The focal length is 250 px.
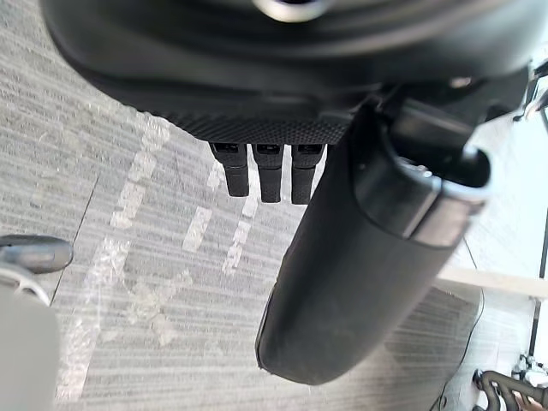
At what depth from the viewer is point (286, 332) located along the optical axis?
0.220 feet

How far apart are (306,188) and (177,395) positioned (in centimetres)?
70.3

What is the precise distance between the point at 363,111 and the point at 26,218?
24.74 inches

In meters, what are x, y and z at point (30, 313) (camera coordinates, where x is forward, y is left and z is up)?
(0.205, 0.209, -0.078)

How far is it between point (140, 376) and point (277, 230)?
0.48 m

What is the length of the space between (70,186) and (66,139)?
87 mm

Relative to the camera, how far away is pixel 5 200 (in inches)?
16.79

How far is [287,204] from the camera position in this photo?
2.609 feet

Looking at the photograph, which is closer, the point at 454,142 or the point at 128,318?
the point at 454,142

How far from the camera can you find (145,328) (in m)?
0.58

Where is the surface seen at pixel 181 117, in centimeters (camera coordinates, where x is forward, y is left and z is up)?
(7.0, 2.9, 2.7)

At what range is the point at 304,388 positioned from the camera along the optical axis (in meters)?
0.84

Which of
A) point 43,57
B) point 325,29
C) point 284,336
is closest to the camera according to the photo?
point 325,29

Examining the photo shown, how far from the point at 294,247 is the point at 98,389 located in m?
0.70

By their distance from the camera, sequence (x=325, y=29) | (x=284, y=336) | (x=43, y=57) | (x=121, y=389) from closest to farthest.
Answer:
(x=325, y=29) < (x=284, y=336) < (x=43, y=57) < (x=121, y=389)

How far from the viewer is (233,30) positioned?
0.04 meters

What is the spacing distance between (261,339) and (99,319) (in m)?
0.62

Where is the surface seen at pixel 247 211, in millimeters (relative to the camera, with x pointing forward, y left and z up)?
(719, 109, 18)

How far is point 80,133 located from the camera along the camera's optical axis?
481 mm

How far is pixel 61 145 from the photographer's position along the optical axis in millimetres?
466

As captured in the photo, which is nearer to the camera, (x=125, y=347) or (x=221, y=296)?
(x=125, y=347)

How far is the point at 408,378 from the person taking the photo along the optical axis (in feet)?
3.98

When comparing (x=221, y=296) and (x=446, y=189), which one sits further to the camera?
(x=221, y=296)
